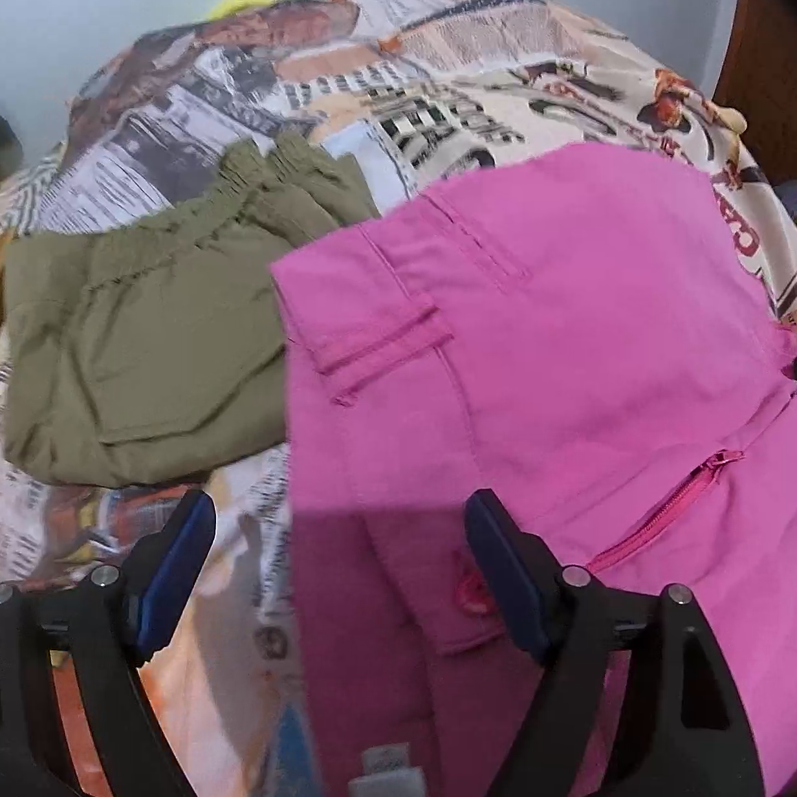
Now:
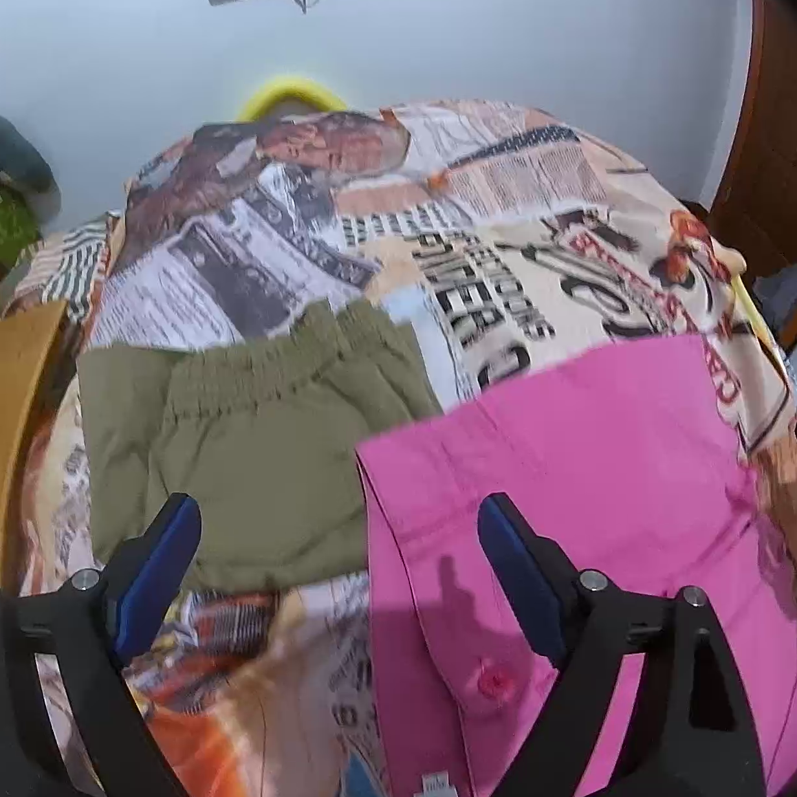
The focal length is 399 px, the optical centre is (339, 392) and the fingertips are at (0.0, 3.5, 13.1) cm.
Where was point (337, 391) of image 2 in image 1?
[262, 225]
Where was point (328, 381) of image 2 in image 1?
[253, 218]
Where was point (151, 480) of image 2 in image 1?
[64, 363]
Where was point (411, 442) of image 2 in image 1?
[339, 248]
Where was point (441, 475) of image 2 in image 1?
[380, 283]
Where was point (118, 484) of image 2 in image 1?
[31, 372]
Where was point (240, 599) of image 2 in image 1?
[162, 492]
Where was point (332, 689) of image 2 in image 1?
[256, 606]
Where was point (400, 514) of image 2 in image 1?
[325, 336]
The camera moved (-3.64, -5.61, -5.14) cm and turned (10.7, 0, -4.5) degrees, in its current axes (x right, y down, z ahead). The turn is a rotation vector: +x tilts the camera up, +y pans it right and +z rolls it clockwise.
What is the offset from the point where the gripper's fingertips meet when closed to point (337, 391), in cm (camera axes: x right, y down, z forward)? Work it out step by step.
Match in image 1: (262, 225)
Lens distortion: too large to triangulate
Depth by eye ≈ 27.4 cm
Right of the camera = (x - centre x) * depth / focal length = (337 - 339) * 27.4 / 399 = -0.1 cm
Down from the camera = (y - centre y) * depth / focal length = (391 - 392) * 27.4 / 399 = -0.1 cm
From the fingertips = (right, down, depth) - fingertips = (-0.1, -0.1, 27.4) - (0.0, 3.5, 13.1) = (-0.1, -3.6, 14.3) cm
Between the fingers? no
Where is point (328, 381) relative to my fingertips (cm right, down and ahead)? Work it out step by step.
Match in image 1: (253, 218)
Lens distortion: too large to triangulate
Depth by eye ≈ 27.9 cm
Right of the camera = (x - centre x) * depth / focal length = (328 - 339) * 27.9 / 399 = -0.8 cm
Down from the camera = (y - centre y) * depth / focal length = (381 - 392) * 27.9 / 399 = -0.8 cm
From the fingertips = (right, down, depth) - fingertips = (-0.8, -0.8, 27.9) - (0.0, 3.5, 13.1) = (-0.8, -4.3, 14.8) cm
Between the fingers? no
